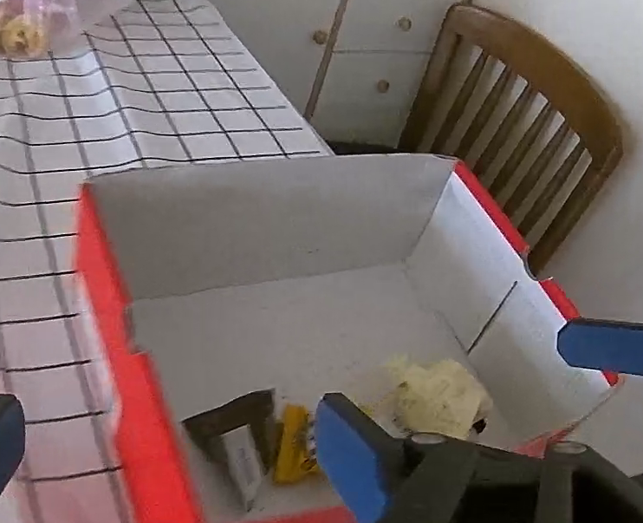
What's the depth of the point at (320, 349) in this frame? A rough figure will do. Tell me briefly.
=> That's 451 millimeters.
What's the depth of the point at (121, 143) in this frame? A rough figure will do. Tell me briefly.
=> That's 541 millimeters.
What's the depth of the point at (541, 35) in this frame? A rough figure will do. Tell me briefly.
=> That's 1078 millimeters.
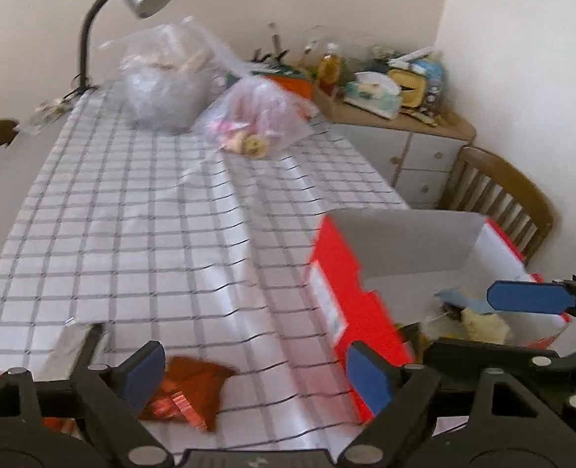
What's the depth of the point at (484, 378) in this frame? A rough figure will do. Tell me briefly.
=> That's 83 millimeters.
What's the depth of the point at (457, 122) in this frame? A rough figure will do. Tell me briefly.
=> That's 1208 millimeters.
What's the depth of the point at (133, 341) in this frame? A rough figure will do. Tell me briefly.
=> That's 343 millimeters.
